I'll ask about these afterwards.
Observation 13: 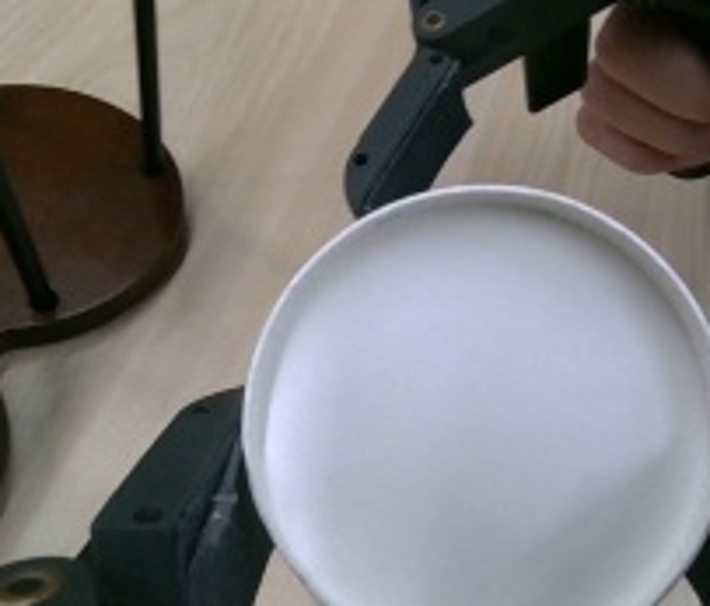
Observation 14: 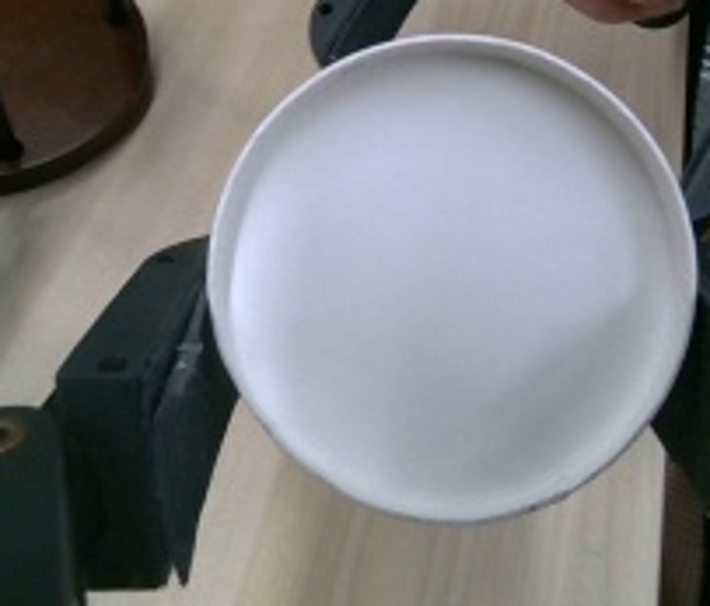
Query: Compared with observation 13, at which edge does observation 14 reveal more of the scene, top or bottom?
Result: bottom
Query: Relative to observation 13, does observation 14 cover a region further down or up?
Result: down
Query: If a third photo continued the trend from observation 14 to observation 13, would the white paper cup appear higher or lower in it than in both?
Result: lower
